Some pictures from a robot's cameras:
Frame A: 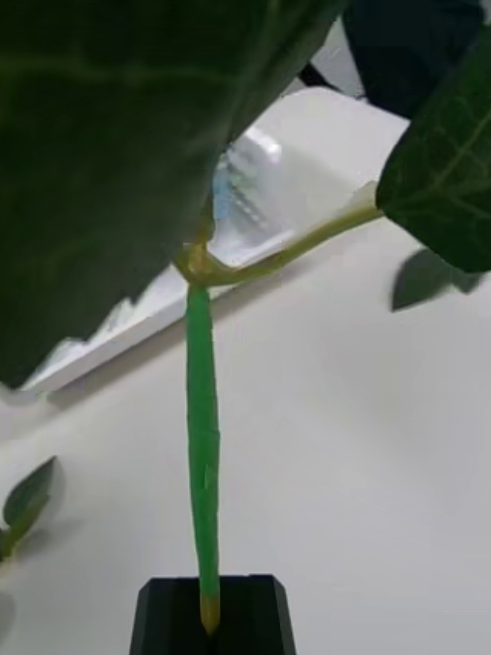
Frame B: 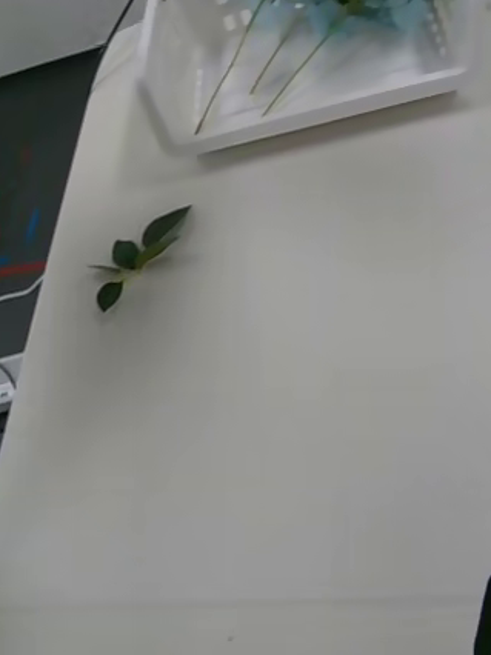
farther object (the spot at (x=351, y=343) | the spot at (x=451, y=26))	the spot at (x=451, y=26)
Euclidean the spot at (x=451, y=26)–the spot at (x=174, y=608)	63 centimeters
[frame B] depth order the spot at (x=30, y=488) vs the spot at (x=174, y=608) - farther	the spot at (x=30, y=488)
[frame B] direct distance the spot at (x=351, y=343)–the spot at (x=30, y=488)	31 centimeters
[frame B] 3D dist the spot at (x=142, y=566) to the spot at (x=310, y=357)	22 centimeters
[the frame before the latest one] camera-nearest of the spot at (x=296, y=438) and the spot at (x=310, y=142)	the spot at (x=296, y=438)
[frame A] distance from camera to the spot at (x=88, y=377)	63 centimeters
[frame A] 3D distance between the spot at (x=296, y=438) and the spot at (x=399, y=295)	16 centimeters
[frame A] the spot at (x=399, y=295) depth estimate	55 centimeters
